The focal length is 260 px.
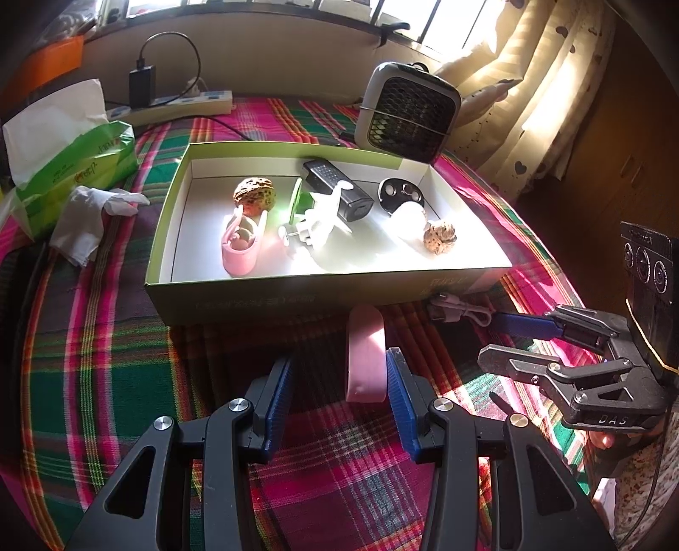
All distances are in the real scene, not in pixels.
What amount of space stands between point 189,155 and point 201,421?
19.4 cm

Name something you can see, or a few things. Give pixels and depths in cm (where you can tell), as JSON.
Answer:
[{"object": "open green cardboard box", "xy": [271, 292], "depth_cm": 11.5}, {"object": "black charger", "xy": [351, 201], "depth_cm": 18.6}, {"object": "pink oblong case", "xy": [366, 352], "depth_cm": 11.6}, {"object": "black disc", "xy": [398, 193], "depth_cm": 22.0}, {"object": "small grille-fronted heater", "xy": [407, 112], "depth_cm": 24.9}, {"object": "pale coiled cable", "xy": [462, 311]}]

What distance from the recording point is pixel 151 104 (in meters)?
0.244

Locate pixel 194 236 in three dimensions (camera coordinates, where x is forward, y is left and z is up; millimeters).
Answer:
(153, 96, 35)

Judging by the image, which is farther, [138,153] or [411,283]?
[138,153]

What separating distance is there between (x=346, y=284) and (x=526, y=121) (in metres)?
0.884

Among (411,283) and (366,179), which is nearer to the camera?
(411,283)

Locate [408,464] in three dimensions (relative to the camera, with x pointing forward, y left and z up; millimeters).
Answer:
(108, -35, -90)

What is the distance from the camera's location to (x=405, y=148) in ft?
0.926

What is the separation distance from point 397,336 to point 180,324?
0.124 meters

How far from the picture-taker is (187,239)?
15.0cm

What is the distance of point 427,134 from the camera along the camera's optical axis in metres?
0.268

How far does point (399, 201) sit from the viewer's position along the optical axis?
21.9 cm

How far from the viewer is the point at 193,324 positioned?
120 millimetres

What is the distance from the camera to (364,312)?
0.424ft

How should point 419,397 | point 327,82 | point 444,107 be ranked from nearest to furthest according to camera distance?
point 419,397, point 444,107, point 327,82

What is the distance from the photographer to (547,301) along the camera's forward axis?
0.771ft

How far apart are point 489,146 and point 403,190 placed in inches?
25.49
